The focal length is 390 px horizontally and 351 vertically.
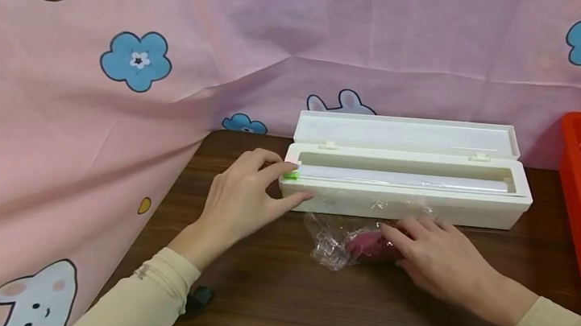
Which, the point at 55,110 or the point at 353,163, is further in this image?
the point at 353,163

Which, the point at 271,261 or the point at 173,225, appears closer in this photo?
the point at 271,261

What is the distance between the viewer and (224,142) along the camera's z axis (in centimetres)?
73.8

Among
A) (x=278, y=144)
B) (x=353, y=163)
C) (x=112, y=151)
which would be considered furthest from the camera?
(x=278, y=144)

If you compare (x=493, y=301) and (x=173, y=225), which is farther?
(x=173, y=225)

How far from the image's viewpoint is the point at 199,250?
17.12 inches

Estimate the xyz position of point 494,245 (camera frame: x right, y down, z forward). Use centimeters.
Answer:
(29.5, 13.2, 51.9)

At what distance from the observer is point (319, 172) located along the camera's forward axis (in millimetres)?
554

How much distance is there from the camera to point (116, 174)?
53.1 cm

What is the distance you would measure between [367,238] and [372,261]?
36 millimetres

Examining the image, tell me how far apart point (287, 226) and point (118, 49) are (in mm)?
333

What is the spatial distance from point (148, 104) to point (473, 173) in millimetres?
456

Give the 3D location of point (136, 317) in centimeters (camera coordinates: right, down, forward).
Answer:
(-14.3, 16.1, 37.0)

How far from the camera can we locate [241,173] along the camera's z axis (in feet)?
1.48

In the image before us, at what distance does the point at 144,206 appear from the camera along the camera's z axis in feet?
1.96

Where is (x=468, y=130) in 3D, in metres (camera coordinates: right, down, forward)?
(0.275, -0.057, 0.577)

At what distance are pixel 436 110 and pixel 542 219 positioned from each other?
0.25 meters

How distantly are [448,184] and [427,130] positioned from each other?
0.374ft

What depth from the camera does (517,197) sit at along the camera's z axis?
0.48 meters

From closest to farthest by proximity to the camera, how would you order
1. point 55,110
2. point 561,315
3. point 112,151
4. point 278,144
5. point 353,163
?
point 561,315, point 55,110, point 112,151, point 353,163, point 278,144

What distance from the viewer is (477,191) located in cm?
49.7

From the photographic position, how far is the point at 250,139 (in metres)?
0.74

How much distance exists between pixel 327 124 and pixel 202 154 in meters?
0.24
